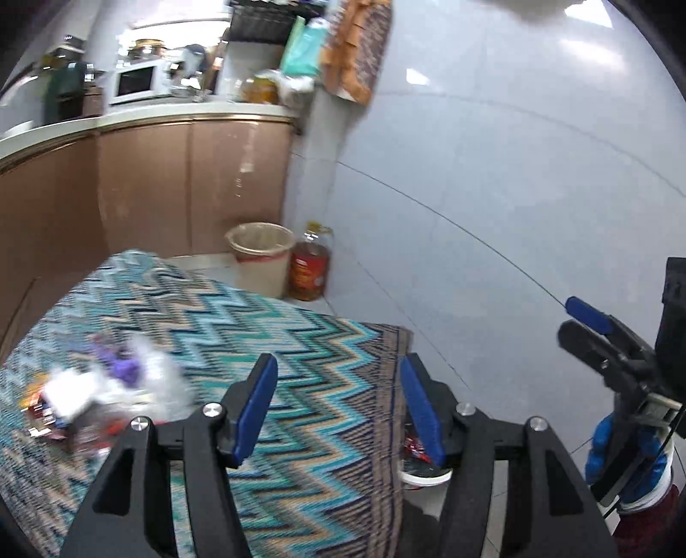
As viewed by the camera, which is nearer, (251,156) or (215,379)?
(215,379)

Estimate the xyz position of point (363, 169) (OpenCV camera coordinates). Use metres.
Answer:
(0.079, -0.404, 0.833)

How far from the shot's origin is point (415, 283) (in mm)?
690

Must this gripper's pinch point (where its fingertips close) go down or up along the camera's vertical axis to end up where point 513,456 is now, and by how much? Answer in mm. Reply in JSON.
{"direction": "down", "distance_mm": 19}

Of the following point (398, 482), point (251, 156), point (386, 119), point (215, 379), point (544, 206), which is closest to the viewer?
point (398, 482)

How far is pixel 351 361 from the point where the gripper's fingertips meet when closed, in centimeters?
21.3

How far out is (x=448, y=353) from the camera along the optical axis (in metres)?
0.603

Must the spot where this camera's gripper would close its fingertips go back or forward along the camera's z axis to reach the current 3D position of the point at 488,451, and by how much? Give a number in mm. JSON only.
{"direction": "back", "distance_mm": 77}

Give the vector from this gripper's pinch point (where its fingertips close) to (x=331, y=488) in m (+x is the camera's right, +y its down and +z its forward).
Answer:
(-0.008, 0.153, 0.065)

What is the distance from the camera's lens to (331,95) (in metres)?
0.798

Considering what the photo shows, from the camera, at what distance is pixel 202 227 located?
3.492 feet

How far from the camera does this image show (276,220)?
4.021ft

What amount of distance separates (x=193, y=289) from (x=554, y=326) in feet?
2.043

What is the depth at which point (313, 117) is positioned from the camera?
2.742 ft

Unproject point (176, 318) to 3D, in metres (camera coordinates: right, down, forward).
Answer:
(-0.235, 0.043, 0.325)

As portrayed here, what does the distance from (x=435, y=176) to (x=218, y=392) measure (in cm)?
62.0

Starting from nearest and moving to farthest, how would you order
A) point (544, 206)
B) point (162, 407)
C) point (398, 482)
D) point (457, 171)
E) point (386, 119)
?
point (162, 407) → point (398, 482) → point (544, 206) → point (457, 171) → point (386, 119)

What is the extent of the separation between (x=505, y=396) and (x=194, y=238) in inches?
50.86

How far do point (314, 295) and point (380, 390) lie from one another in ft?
2.929

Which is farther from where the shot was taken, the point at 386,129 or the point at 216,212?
the point at 216,212

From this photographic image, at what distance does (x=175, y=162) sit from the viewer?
834 mm

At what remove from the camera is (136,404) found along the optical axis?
0.181 metres

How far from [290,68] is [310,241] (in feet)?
2.311

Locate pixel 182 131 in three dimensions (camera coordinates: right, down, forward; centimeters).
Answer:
(-63.1, -62.7, 77.0)

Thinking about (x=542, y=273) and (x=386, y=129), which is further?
(x=386, y=129)

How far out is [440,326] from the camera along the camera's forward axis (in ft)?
2.031

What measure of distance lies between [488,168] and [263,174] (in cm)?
93.0
